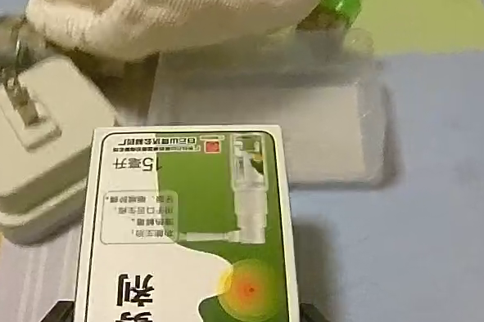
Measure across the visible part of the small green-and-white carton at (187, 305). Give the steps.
Actual span ≈ 4.7 cm
Edge pixels: (75, 307), (297, 305)
Apparent span = √((297 − 75)² + (307 − 305)²) = 222 px
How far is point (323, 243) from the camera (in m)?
0.219
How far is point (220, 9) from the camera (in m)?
0.214
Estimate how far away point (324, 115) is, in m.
0.252
